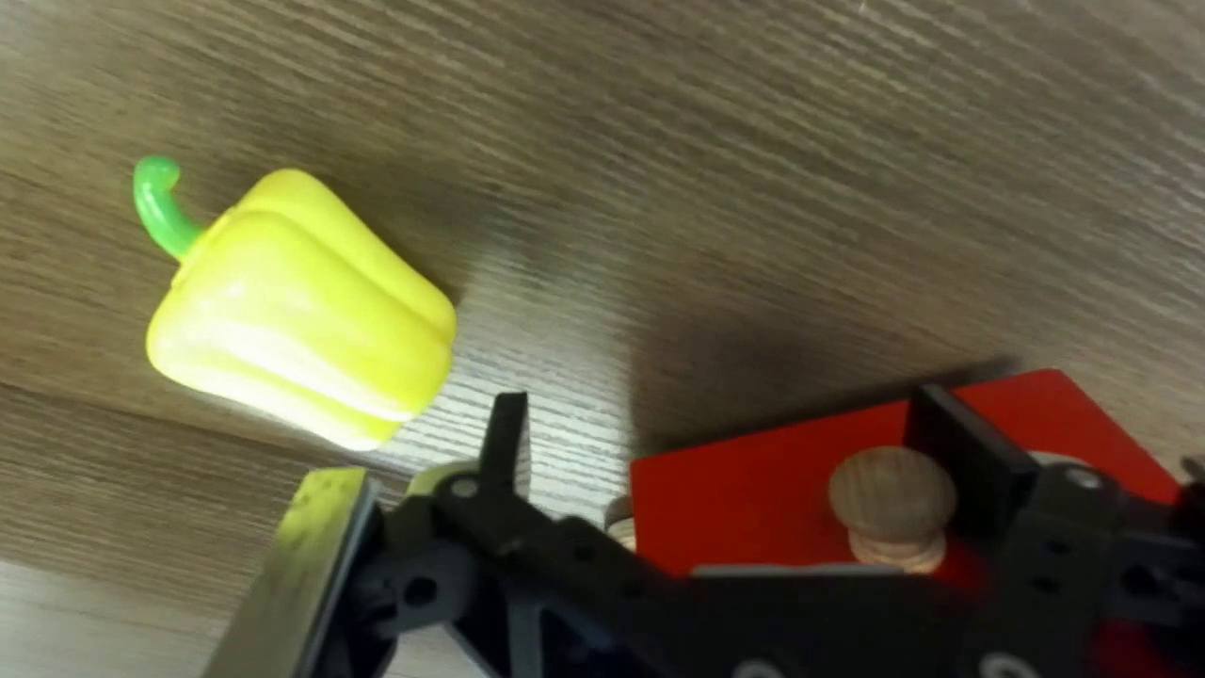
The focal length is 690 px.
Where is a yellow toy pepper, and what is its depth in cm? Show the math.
Pixel: (303, 328)
Edge pixels: (241, 402), (324, 186)
Size in pixels = √((324 - 241)² + (402 - 186)²) = 231 px
Real size ≈ 5.1 cm
Depth = focal length · real size / size in pixels = 690 · 5.1 / 231 = 15.2 cm
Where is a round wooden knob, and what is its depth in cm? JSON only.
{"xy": [892, 497], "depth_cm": 14.5}
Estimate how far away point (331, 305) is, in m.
0.143
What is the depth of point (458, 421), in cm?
20.4
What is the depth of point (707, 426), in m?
0.205
